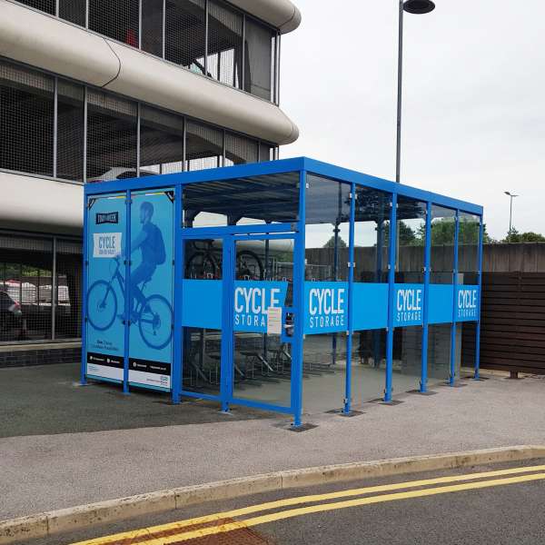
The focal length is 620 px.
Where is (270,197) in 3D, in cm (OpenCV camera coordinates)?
(-3, -115, 950)

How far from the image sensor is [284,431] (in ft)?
24.1

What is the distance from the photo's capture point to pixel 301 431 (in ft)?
24.2

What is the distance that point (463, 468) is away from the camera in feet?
20.8

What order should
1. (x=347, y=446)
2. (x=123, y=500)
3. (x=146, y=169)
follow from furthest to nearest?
(x=146, y=169), (x=347, y=446), (x=123, y=500)

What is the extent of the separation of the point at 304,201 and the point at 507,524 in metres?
4.25

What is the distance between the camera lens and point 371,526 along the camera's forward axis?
465 centimetres

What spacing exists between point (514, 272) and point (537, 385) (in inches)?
88.1

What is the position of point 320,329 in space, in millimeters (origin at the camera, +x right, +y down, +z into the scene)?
(620, 739, 8062)

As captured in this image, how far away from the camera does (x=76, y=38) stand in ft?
41.3

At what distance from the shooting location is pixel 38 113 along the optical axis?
12484 mm

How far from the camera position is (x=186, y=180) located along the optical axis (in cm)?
895

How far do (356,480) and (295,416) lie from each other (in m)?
1.92

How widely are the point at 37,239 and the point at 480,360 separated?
937 centimetres

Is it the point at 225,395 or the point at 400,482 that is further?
the point at 225,395

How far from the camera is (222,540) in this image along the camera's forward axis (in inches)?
173

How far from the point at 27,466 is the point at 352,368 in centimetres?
477

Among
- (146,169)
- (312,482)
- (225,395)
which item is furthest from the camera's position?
(146,169)

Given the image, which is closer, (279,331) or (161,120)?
(279,331)

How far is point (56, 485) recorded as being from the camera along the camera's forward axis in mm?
5176

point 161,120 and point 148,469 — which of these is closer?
point 148,469

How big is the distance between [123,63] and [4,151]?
3.38 meters

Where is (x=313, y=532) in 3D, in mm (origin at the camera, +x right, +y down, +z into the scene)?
(301, 1898, 4520)
